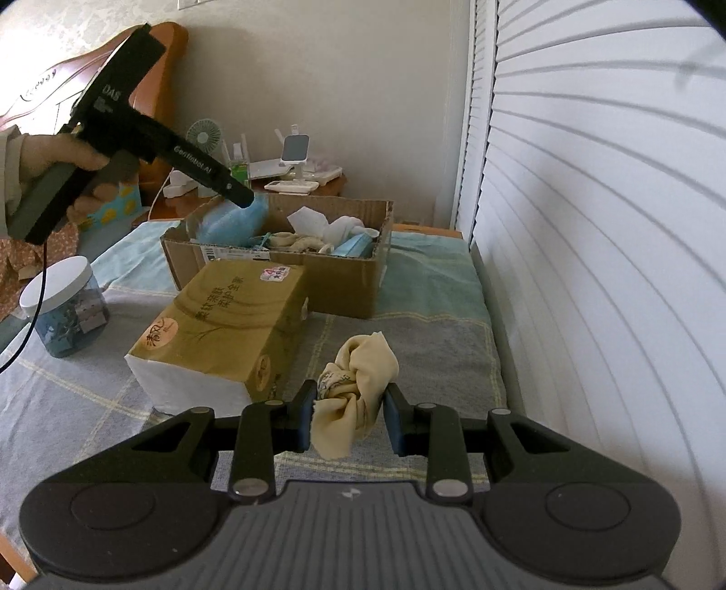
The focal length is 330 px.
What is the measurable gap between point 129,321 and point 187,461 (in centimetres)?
32.5

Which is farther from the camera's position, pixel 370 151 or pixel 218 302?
pixel 370 151

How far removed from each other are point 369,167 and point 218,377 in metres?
0.910

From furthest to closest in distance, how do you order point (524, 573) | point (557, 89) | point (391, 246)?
point (391, 246), point (557, 89), point (524, 573)

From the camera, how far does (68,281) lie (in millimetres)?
248

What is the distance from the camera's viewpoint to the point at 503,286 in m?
0.334

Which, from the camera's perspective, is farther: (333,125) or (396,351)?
(333,125)

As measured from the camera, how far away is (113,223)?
2.477 feet

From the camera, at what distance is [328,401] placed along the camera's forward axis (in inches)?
5.08

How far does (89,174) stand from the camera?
16.2 cm

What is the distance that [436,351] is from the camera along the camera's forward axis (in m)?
0.269

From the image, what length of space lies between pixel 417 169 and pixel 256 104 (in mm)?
531

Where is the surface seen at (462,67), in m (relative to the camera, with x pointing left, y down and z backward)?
(-0.295, -0.657, -0.698)

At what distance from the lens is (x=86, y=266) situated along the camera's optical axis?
0.273m

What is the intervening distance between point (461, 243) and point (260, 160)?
2.576 ft

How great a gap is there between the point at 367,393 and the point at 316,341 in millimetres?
162

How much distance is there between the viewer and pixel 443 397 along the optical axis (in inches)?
9.17

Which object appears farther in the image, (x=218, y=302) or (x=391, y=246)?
(x=391, y=246)

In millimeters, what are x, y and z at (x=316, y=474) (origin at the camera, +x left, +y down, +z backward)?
(22, 100, -190)

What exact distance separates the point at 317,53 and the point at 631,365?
101.7 centimetres

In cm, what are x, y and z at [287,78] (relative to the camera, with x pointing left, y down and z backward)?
(18.8, -68.4, -80.8)

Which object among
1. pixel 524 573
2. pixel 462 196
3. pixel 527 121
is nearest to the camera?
pixel 524 573

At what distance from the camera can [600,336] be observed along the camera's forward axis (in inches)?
5.76
